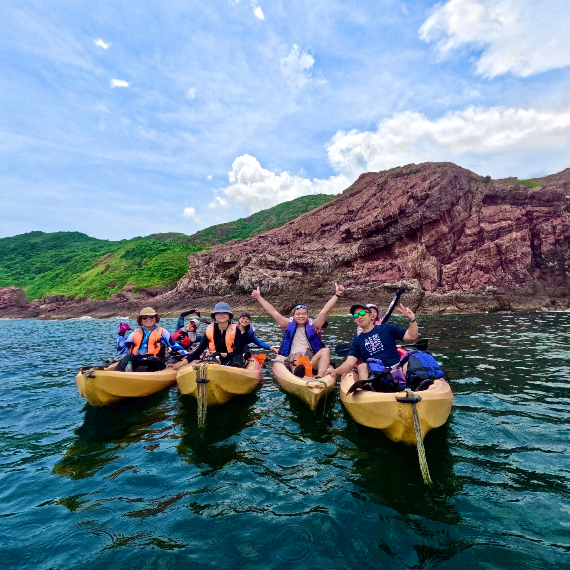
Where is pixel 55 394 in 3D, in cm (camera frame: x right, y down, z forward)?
(-561, 267, 827)

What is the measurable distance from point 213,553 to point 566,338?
1530 centimetres

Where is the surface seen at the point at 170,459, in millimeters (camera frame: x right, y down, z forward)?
(-1596, 2424, 4711)

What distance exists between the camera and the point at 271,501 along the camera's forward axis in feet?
11.9

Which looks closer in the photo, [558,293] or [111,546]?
[111,546]

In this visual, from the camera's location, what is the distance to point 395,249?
37.5 m

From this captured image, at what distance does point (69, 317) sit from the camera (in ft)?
142

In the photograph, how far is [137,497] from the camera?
382 cm

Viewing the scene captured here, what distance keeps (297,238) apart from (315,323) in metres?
37.2

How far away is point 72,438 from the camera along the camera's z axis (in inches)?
223

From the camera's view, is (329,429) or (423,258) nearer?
(329,429)

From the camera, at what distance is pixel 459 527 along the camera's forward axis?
10.1ft

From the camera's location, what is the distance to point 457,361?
9.93 m

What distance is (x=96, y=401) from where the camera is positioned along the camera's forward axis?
6.71m

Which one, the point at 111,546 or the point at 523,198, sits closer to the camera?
the point at 111,546

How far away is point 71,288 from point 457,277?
5780cm

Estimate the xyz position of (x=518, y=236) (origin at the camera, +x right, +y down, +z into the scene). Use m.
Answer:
(22.24, -4.59, 32.16)

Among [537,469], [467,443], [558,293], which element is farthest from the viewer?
[558,293]

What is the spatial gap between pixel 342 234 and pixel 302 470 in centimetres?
3802

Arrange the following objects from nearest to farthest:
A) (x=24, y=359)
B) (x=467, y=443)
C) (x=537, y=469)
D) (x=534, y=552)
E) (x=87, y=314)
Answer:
1. (x=534, y=552)
2. (x=537, y=469)
3. (x=467, y=443)
4. (x=24, y=359)
5. (x=87, y=314)

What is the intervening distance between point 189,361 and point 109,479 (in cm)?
324

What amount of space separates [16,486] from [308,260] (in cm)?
3481

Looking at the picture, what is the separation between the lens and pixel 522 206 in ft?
113
